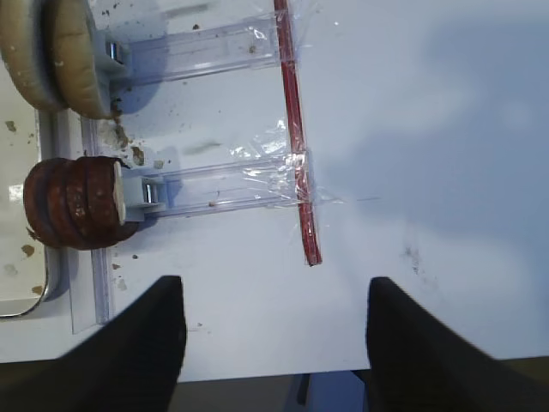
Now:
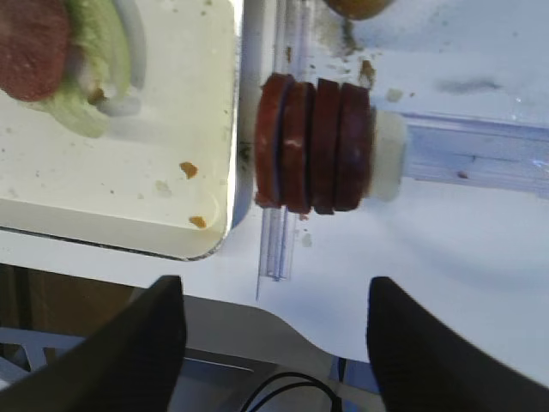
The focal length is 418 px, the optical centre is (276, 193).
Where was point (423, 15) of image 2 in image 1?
[162, 113]
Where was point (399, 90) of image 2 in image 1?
[161, 160]
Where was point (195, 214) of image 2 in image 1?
[36, 284]
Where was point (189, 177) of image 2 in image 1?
[28, 256]
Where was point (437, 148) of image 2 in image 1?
[194, 192]
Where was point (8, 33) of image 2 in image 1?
out of view
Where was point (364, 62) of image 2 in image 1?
[133, 148]
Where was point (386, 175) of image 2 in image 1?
[118, 201]
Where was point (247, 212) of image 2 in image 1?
[75, 273]
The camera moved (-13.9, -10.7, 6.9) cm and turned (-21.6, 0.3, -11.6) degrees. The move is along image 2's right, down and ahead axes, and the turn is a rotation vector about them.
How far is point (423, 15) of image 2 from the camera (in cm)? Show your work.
Match in image 1: (162, 113)
Lens distortion: small
With the camera's turn undone = (162, 113) rotated by (21.6, -0.3, 11.6) degrees = (179, -99)
Shift in x = 179 - 423 = -244 px
Pixels from centre = 179 - 276 = -97 px
Depth = (focal length · move right - pixels from centre · move ahead) / shift = (418 · (-13.9) - (-97) · 6.9) / (-244) = (-5810.2 - (-669.3)) / (-244) = -5140.9 / (-244) = 21.1 cm
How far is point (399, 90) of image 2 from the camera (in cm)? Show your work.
Match in image 1: (161, 160)
Lens distortion: small
With the camera's turn undone = (161, 160) rotated by (21.6, -0.3, 11.6) degrees = (172, -38)
Shift in x = 172 - 399 = -227 px
Pixels from centre = 172 - 276 = -104 px
Depth = (focal length · move right - pixels from centre · move ahead) / shift = (418 · (-13.9) - (-104) · 6.9) / (-227) = (-5810.2 - (-717.6)) / (-227) = -5092.6 / (-227) = 22.4 cm
